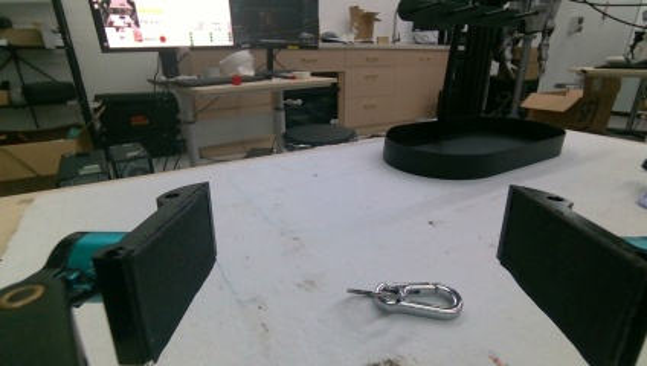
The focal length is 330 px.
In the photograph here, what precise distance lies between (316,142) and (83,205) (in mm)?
993

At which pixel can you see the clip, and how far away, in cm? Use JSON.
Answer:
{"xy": [412, 298], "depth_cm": 19.5}

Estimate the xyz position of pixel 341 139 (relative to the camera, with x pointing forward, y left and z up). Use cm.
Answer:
(130.6, -6.8, 17.1)

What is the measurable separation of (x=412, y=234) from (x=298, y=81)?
1466 millimetres

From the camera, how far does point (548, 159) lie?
44.6cm

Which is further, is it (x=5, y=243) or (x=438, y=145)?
(x=438, y=145)

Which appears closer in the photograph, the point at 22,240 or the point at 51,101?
the point at 22,240

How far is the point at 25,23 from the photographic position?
215.9 cm

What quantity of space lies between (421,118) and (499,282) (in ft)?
10.963

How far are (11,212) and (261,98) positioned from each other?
2.166 m

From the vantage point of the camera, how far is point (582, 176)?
0.385 metres

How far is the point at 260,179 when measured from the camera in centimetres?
38.0

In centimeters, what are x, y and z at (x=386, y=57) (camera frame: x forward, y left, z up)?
(290.1, -55.3, 110.5)

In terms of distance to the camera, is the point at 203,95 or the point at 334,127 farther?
the point at 334,127

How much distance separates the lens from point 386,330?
173mm

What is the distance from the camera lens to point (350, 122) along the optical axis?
117.00 inches

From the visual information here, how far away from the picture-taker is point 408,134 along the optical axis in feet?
1.631

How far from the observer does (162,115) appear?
7.861 ft
